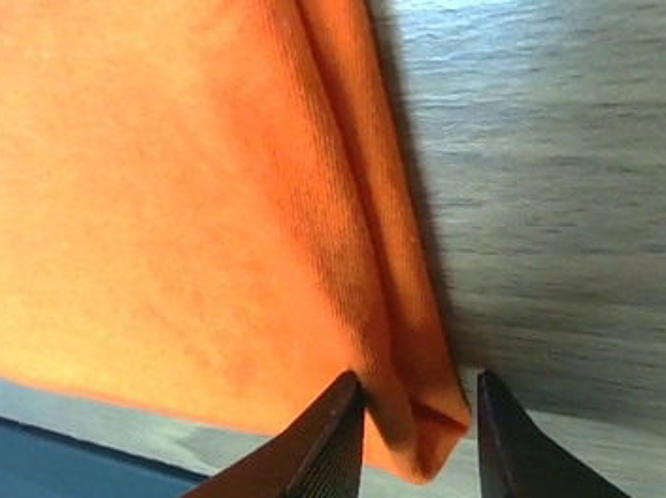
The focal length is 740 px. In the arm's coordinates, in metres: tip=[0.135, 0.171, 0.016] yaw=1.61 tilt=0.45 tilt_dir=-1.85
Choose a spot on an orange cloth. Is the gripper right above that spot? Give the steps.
Orange cloth: pixel (121, 182)
Going straight down, the gripper lands at: (416, 388)
Offset right in the picture ≈ -0.061 m
Offset up in the picture ≈ 0.035 m
Picture right, in the arm's axes = (cos(yaw), sin(yaw)) = (cos(1.61), sin(1.61)) = (-0.039, 0.999)
Picture up, in the arm's axes = (-sin(yaw), cos(yaw)) = (-0.999, -0.039)
Move = offset right × picture right + offset up × picture up = -0.061 × (-0.039, 0.999) + 0.035 × (-0.999, -0.039) = (-0.033, -0.062) m
Goal = tip + move = (0.135, 0.171) + (-0.033, -0.062) = (0.102, 0.109) m
Length of the move = √((-0.033)² + (-0.062)²) = 0.070 m
Lined up (within 0.02 m)? 0.070 ≥ 0.02, so no
